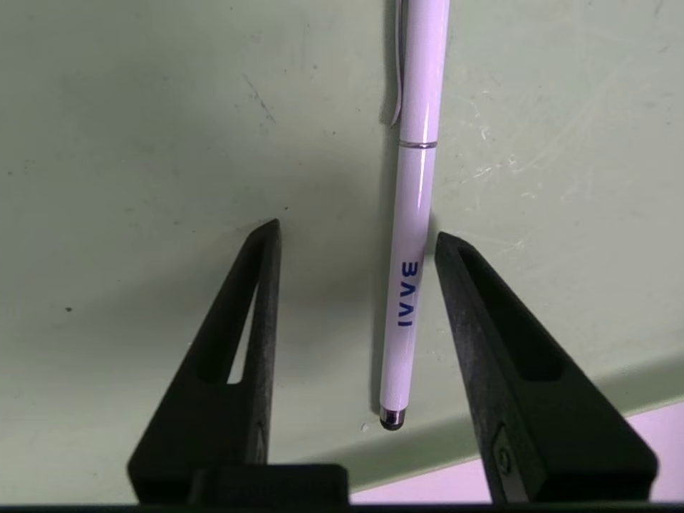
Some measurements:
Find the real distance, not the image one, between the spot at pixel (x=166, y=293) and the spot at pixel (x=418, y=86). roughly 73 mm
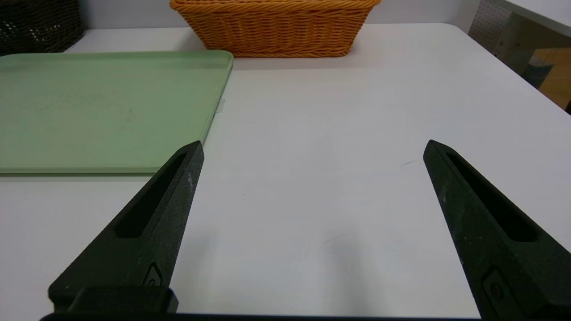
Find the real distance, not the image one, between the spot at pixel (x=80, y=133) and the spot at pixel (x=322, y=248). roughly 286 mm
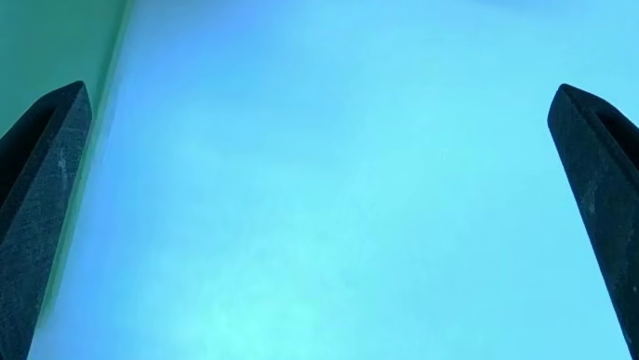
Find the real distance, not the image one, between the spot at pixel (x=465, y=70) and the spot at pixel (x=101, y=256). roughly 209 mm
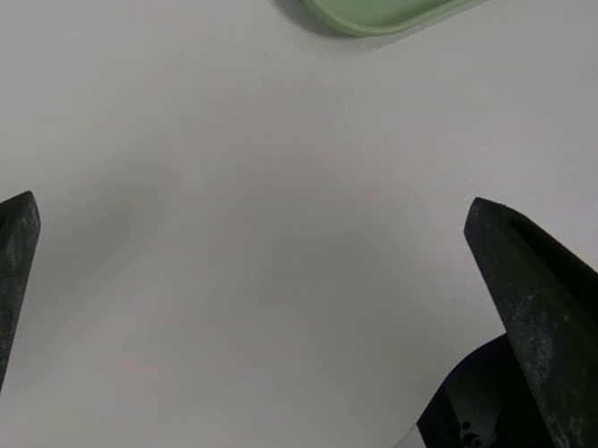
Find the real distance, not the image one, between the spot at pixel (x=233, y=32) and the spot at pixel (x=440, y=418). roughly 290 mm
